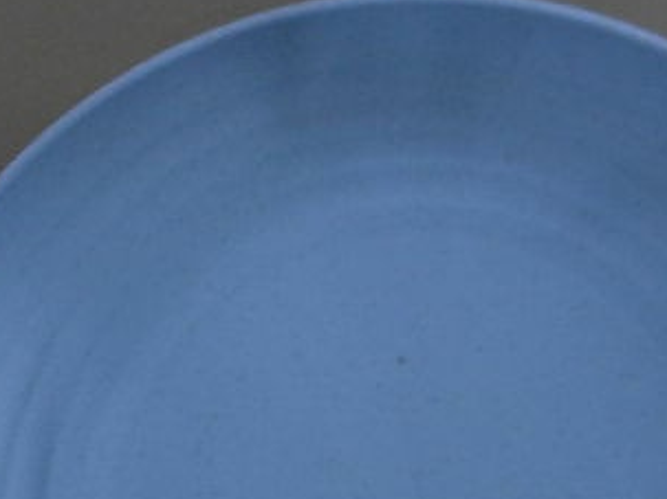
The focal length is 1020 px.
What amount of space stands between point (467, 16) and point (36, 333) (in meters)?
0.112

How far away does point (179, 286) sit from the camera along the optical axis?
8.84 inches

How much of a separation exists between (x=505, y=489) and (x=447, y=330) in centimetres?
3.5

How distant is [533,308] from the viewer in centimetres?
21.6

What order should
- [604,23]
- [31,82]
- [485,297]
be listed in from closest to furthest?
[604,23] → [485,297] → [31,82]

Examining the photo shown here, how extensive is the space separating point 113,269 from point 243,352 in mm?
33

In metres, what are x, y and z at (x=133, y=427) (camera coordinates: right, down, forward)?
(-0.043, 0.039, 0.223)

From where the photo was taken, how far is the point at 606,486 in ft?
0.685

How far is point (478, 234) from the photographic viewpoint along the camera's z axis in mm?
220

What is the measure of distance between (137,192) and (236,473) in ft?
0.211

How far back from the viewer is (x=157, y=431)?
0.730 feet

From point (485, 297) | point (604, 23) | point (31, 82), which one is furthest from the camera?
point (31, 82)

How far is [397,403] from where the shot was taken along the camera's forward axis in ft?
0.715

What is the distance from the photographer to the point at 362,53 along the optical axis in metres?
0.210

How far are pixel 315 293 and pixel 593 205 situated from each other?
0.205 ft

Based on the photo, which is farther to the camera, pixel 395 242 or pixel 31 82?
pixel 31 82

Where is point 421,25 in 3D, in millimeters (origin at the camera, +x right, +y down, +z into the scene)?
(18, -45, 205)

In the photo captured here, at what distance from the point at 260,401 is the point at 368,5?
8.7 cm

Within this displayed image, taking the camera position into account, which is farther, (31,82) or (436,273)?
(31,82)

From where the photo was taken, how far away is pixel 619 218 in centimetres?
21.3

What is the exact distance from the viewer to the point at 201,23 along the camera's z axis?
24.2 centimetres

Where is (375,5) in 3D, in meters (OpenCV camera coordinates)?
(0.008, -0.049, 0.203)
